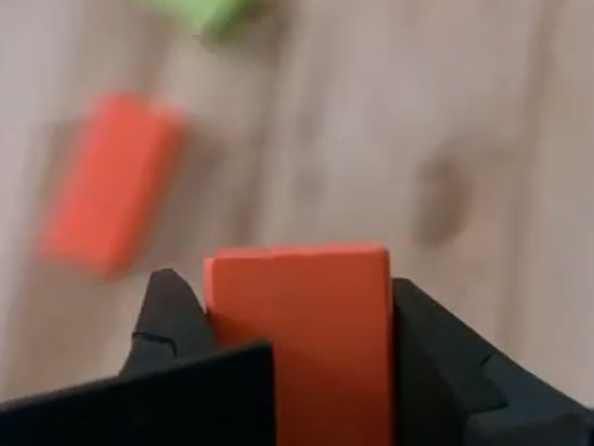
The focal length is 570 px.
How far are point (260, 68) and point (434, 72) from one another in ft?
0.215

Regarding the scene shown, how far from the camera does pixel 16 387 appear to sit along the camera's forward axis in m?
0.209

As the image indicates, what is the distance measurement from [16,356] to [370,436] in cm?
16.9

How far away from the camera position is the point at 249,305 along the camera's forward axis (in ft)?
0.280

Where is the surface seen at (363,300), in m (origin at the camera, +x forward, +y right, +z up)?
(0.086, 0.010, -0.012)

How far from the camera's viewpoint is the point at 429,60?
0.690 feet

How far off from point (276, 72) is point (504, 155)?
0.090m

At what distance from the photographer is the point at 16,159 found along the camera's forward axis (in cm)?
21.7

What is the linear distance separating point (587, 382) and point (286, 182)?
0.415 feet

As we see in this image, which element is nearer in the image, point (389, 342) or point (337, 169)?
point (389, 342)

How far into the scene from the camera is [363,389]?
8.7 cm

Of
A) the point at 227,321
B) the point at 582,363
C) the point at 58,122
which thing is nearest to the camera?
the point at 227,321

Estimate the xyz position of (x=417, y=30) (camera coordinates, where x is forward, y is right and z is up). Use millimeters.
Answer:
(211, 45, 73)

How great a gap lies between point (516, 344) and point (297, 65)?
0.129 m

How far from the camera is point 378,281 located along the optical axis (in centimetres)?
8.6

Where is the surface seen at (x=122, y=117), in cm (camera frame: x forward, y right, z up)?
(19.7, -6.1, 3.7)

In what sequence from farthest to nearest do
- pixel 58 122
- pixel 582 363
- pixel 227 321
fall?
1. pixel 58 122
2. pixel 582 363
3. pixel 227 321

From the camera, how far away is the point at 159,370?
5.0 cm

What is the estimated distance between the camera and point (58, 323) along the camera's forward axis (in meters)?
0.209

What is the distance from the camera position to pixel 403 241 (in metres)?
0.203

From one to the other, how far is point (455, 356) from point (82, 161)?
0.162 metres

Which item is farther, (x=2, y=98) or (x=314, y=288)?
(x=2, y=98)
